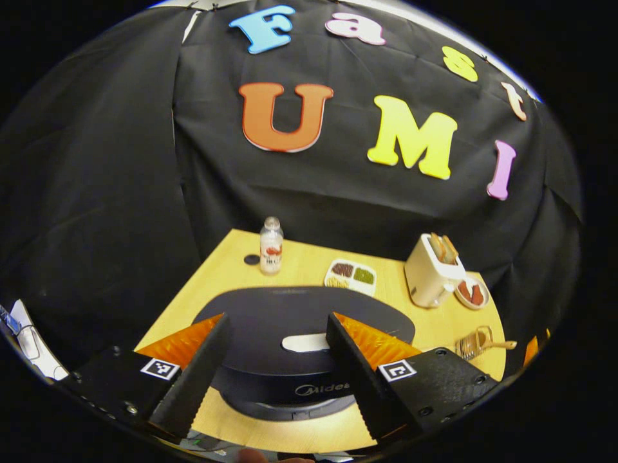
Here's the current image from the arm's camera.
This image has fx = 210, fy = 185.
The depth of the spot at 152,266 is 650 mm.
The vector from the spot at 363,161 to the spot at 152,266 has a length of 933 mm.
From where the picture was taken, the spot at 449,208 is about 703 mm away.
The depth of the spot at 303,235 is 800 mm.
The z-distance from the camera to the spot at 277,152 is 652 mm.
